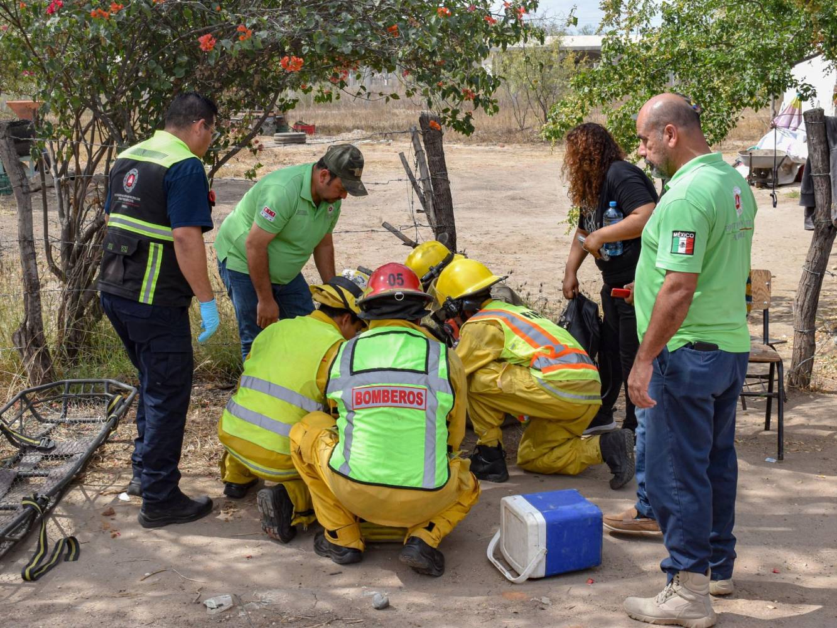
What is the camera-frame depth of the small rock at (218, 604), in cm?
337.9
